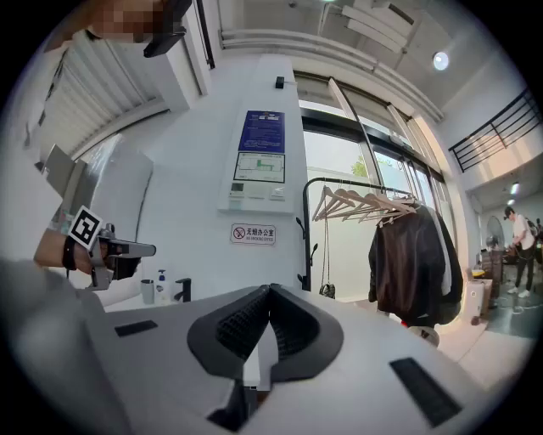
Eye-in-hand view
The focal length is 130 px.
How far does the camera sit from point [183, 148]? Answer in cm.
77.7 cm

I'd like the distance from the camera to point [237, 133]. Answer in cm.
79.2 cm

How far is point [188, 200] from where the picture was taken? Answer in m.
0.705 m

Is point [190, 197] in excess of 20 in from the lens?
yes

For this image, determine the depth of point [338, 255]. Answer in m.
0.914 m

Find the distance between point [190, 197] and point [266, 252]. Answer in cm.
57.6 cm

